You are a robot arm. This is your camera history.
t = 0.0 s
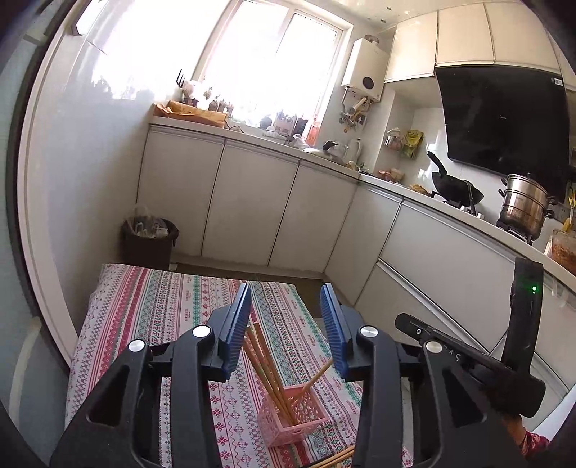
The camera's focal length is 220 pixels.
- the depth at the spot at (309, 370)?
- Approximately 43.5cm.
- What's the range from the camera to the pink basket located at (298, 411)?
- Depth: 28.2cm.
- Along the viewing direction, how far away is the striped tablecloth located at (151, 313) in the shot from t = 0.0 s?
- 42.1cm, roughly.
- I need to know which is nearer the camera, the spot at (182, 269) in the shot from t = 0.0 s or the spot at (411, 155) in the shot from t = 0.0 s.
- The spot at (182, 269) in the shot from t = 0.0 s is closer.
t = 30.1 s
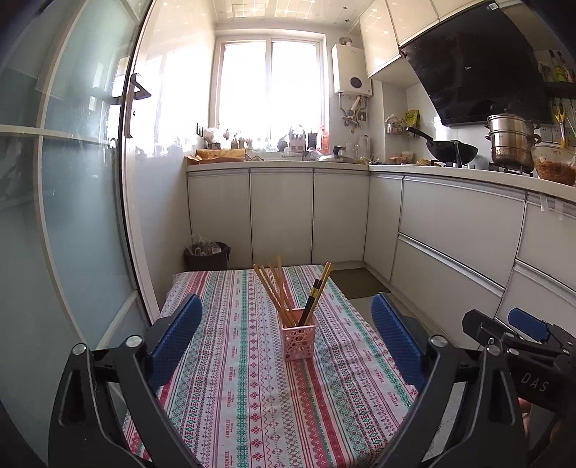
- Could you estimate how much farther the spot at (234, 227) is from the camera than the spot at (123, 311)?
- I'd say 100.7cm.
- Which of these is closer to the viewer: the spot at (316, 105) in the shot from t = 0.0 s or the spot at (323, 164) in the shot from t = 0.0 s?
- Going with the spot at (323, 164) in the shot from t = 0.0 s.
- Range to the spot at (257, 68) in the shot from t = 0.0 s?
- I'd estimate 138.8cm.
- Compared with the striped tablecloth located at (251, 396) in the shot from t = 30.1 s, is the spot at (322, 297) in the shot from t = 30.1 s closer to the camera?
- No
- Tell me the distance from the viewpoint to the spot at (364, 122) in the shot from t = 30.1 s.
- 179.4cm or so.
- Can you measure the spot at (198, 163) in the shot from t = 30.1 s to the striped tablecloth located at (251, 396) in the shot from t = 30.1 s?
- 126.1cm or so.
